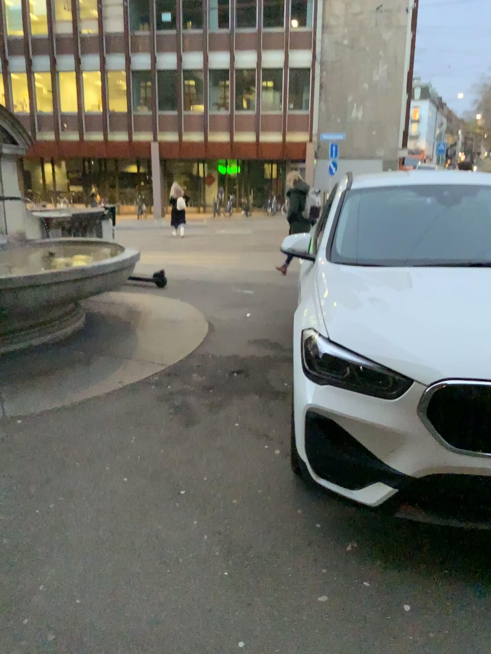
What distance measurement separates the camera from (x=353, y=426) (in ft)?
6.98

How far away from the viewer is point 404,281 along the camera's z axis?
2674 millimetres

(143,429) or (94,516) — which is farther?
(143,429)

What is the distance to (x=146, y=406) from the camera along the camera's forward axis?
3.66m

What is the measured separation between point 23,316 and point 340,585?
3323 millimetres

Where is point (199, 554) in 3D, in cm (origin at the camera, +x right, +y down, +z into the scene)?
(-18, 95, 220)

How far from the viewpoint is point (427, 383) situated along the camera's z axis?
2.00 metres

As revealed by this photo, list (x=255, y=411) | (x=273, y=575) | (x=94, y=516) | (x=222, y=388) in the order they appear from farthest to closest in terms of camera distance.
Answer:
1. (x=222, y=388)
2. (x=255, y=411)
3. (x=94, y=516)
4. (x=273, y=575)

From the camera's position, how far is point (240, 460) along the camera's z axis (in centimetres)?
297

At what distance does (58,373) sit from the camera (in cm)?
422

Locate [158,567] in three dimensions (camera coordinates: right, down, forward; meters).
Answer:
(-0.34, 0.97, 2.13)

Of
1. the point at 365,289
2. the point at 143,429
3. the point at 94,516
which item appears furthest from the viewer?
the point at 143,429

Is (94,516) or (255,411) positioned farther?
(255,411)

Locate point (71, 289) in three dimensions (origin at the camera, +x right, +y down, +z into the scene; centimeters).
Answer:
(-144, -26, 454)

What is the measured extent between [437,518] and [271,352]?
2797mm

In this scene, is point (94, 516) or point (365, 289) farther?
point (365, 289)

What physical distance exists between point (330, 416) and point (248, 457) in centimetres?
95

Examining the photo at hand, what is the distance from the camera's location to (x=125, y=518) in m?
2.43

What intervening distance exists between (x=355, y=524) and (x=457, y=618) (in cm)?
58

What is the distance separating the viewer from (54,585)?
79.6 inches

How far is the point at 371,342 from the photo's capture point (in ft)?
7.11

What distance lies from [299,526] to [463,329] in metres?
1.09

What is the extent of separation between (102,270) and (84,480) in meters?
2.44
